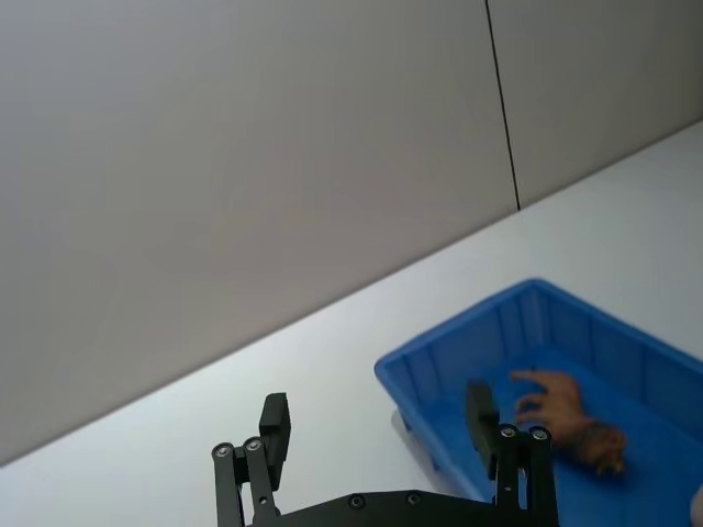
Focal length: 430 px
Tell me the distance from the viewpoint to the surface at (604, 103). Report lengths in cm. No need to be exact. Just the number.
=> 68
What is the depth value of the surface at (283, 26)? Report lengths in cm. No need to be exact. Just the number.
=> 47
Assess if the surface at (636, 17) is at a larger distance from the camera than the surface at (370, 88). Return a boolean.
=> True
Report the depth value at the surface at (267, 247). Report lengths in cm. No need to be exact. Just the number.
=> 55
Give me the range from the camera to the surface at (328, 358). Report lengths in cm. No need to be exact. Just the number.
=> 50
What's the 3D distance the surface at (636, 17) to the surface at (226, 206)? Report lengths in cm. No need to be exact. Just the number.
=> 66
